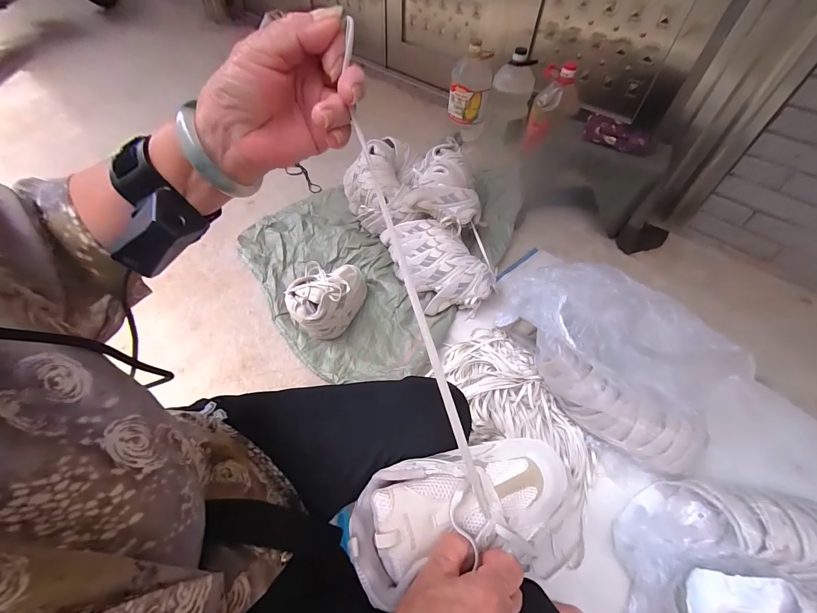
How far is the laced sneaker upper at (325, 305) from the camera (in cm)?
90.7
